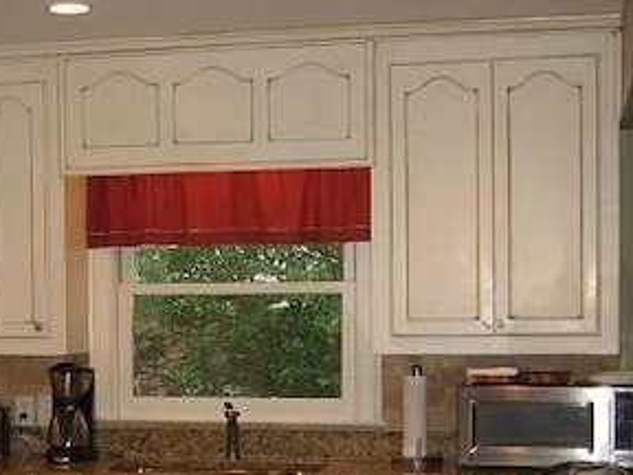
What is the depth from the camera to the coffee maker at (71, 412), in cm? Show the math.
Edge pixels: (69, 360), (72, 462)
True span across the view ≈ 36.2 cm
Span in pixels = sqrt((72 - 69)^2 + (462 - 360)^2) = 102 px
Focal length ≈ 1610 px
Distance = focal length * true span / span in pixels = 1610 * 36.2 / 102 = 571.4 cm
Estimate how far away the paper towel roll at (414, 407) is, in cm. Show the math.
Edge pixels: (416, 363), (413, 463)
True span across the view ≈ 33.7 cm
Span in pixels = sqrt((416 - 413)^2 + (463 - 363)^2) = 100 px
Distance = focal length * true span / span in pixels = 1610 * 33.7 / 100 = 542.6 cm
